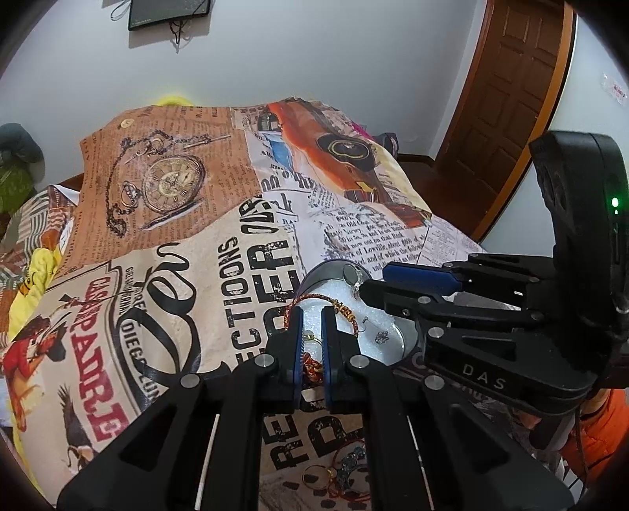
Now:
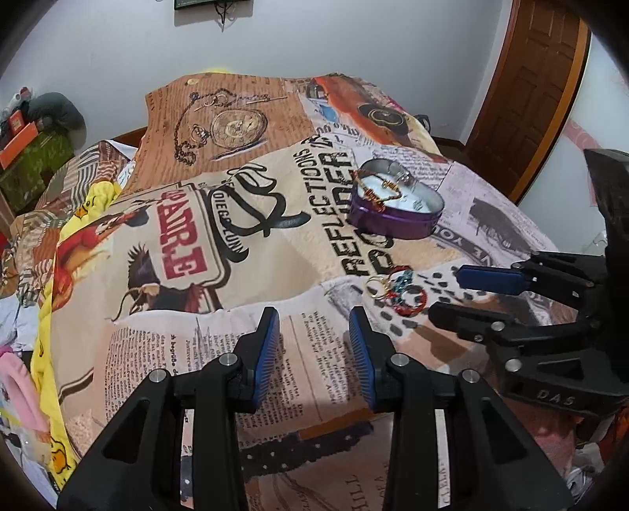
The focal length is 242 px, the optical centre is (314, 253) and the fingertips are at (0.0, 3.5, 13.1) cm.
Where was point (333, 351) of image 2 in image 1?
out of view
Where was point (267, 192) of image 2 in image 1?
[185, 313]
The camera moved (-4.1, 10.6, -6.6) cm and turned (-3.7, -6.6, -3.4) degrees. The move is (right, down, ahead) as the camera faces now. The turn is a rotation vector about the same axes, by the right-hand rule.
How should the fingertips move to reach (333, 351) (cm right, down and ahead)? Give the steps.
Same point in image 1: out of view, so can't triangulate
Estimated depth ≈ 13.8 cm
Right of the camera ≈ 1.1 cm
Down from the camera ≈ 5.9 cm
From the fingertips = (right, down, depth) - fingertips = (1.1, 5.9, 13.8) - (0.0, 3.5, 13.1) = (1.1, 2.4, 0.7) cm
Between the fingers? no
